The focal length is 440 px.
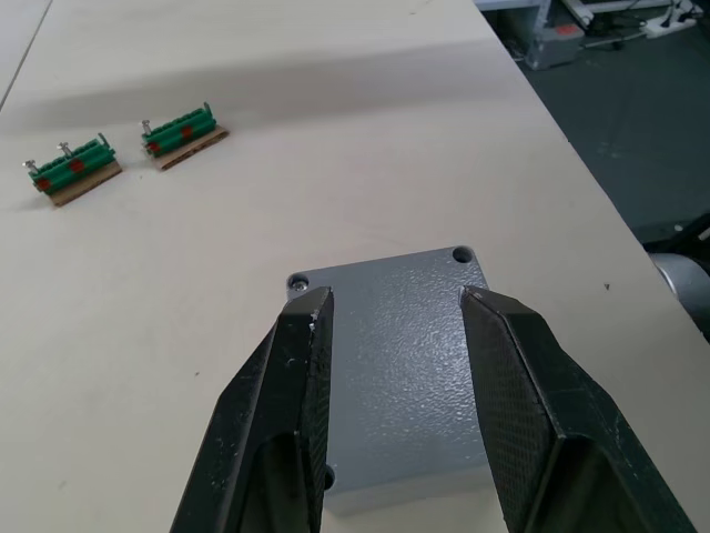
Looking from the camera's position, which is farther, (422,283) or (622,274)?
(622,274)

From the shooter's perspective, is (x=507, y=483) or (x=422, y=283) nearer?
(x=507, y=483)

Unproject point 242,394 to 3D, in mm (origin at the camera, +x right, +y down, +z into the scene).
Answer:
(-17, 19, 66)

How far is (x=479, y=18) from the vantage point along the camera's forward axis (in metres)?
0.375

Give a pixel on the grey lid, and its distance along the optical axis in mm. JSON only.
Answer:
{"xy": [399, 354], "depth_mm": 134}

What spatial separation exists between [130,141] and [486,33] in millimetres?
289

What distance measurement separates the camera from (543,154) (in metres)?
0.271

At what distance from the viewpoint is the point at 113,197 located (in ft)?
0.869

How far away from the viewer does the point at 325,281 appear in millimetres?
149

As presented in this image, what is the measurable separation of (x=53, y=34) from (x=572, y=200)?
1.486ft

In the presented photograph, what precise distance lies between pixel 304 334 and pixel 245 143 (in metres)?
0.241

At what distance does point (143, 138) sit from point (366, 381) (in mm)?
224

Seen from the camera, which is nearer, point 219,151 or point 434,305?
point 434,305

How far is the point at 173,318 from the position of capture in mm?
213

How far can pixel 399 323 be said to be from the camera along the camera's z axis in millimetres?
140

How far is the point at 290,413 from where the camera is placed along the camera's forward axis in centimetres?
6.1

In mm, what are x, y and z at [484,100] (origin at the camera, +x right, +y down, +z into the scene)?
(89, -116, 307)

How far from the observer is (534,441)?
62 mm
